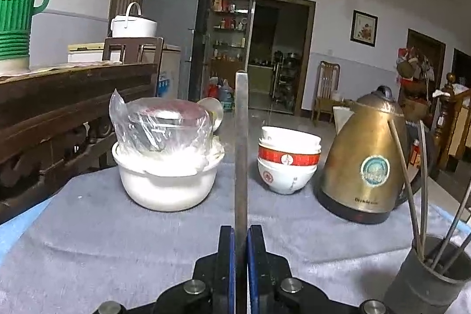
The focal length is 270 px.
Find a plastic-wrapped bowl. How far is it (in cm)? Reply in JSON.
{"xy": [154, 192], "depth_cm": 37.6}
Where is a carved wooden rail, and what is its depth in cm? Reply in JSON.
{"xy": [43, 134], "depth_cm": 37.5}
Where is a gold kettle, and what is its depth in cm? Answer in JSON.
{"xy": [360, 186], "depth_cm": 41.3}
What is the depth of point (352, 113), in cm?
43.0
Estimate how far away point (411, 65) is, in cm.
402.2
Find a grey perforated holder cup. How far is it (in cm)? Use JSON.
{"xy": [419, 293], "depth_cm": 18.7}
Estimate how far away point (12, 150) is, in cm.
30.2
